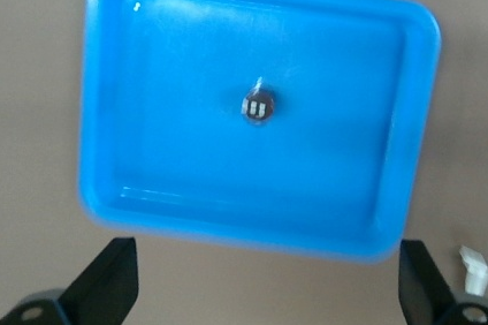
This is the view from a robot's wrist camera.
What distance along the pointing axis separates the jaws from the blue tray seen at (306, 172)? Give it in millimeters.
303 millimetres
